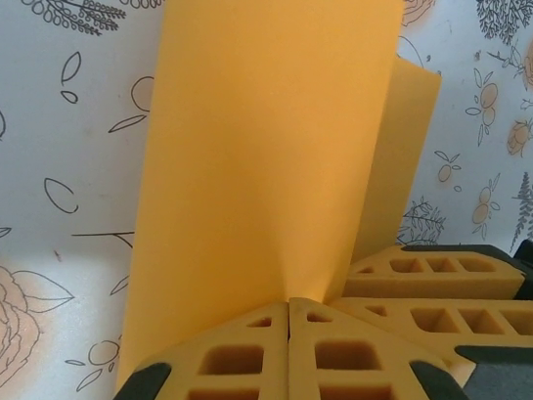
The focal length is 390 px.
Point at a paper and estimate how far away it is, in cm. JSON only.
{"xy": [280, 36], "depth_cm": 8.5}
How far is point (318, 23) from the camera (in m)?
0.088
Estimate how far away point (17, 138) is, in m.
0.089
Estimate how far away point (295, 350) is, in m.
0.068
